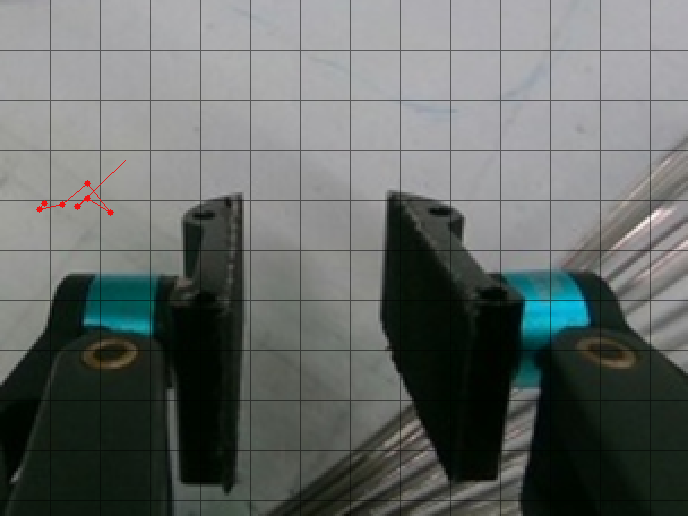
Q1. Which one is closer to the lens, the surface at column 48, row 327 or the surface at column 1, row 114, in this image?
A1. surface at column 48, row 327

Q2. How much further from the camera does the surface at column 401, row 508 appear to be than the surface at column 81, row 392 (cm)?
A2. 5.7

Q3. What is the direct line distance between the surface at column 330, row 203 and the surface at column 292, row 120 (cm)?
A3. 1.9

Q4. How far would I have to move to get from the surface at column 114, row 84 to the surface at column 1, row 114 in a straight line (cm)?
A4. 2.3

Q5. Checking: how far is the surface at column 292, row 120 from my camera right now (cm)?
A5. 12.9

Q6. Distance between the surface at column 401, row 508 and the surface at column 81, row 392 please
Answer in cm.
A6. 7.3

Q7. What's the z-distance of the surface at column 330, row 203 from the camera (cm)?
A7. 12.7

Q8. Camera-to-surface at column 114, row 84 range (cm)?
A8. 12.2

